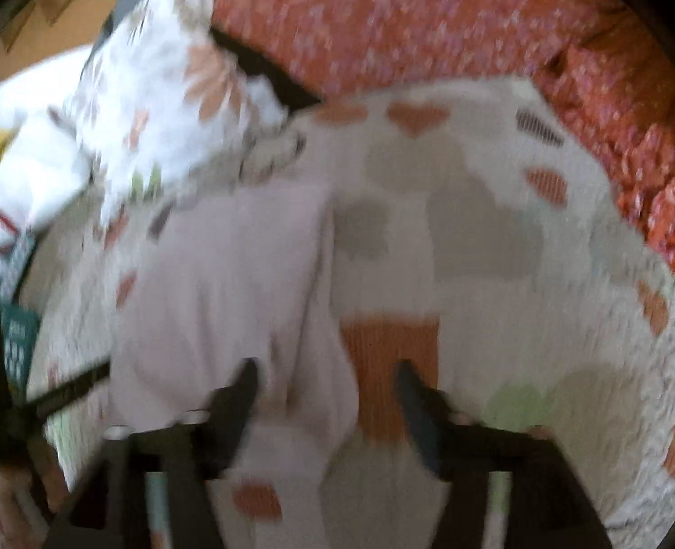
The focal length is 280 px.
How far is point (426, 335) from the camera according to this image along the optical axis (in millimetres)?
177

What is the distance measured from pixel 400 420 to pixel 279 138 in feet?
1.223

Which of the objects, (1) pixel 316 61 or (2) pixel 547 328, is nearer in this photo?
(2) pixel 547 328

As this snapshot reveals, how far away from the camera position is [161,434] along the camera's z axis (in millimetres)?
58

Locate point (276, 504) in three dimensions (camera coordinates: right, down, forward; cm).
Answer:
(-3.8, 14.8, 13.0)

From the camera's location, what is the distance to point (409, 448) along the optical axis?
0.137 m

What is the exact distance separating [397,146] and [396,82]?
0.722ft

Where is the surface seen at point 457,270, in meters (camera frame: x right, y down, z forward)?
(0.091, -0.004, 0.196)

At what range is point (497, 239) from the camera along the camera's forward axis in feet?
0.657

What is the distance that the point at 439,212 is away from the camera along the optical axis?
22.7 cm

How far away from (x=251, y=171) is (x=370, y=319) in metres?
0.258

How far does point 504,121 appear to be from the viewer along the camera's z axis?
0.267m

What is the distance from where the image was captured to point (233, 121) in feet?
1.195

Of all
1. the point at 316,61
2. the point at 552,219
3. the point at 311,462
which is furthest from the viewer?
the point at 316,61

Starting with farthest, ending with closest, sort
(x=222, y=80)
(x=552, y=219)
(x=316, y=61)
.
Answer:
(x=316, y=61) → (x=222, y=80) → (x=552, y=219)

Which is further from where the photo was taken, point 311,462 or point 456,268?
point 456,268

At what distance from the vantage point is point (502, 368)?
5.86 inches

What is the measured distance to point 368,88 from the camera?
0.403 metres

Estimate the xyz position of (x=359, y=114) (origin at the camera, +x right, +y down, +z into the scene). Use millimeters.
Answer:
(33, -223, 340)

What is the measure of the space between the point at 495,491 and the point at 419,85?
1.667ft

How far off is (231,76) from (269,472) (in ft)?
1.629

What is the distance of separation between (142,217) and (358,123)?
1.249 feet

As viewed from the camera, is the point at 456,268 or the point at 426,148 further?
the point at 426,148
